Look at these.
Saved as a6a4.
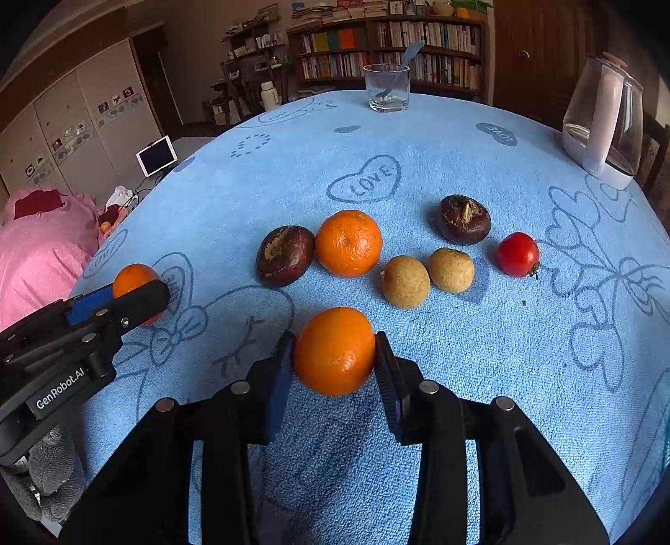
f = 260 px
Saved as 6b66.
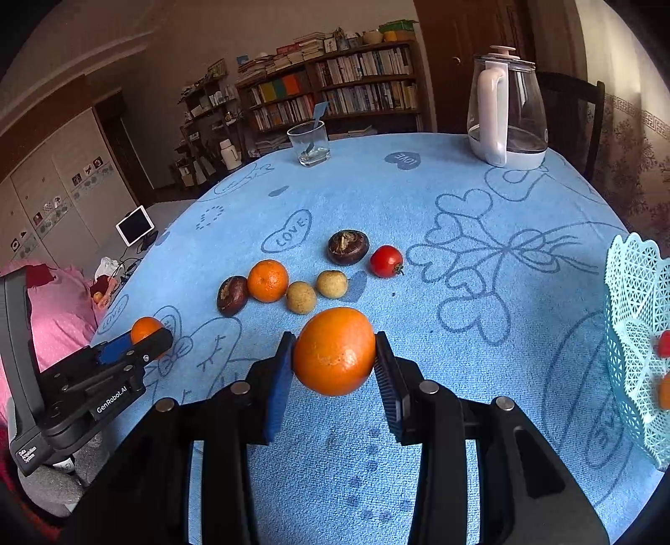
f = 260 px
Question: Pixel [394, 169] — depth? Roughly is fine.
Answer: That's 15 in.

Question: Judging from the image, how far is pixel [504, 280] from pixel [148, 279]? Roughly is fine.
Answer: About 18 in, straight-line.

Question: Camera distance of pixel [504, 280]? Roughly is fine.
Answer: Close to 7 in.

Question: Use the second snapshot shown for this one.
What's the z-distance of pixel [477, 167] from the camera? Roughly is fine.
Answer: Looks like 13 in.

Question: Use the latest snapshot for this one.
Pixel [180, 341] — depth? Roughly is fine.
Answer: 9 in from the camera.

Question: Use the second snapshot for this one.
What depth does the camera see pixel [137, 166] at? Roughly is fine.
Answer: Roughly 146 in from the viewpoint.

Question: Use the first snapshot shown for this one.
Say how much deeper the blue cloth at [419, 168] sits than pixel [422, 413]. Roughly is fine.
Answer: The gap is 6 in.

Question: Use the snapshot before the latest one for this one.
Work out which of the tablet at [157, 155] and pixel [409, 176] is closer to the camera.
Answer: pixel [409, 176]

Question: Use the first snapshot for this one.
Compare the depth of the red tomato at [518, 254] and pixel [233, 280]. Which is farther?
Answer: Pixel [233, 280] is deeper.

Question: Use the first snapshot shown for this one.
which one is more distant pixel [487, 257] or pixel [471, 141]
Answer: pixel [471, 141]

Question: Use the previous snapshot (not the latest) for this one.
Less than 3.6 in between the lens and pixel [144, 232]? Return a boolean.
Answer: False

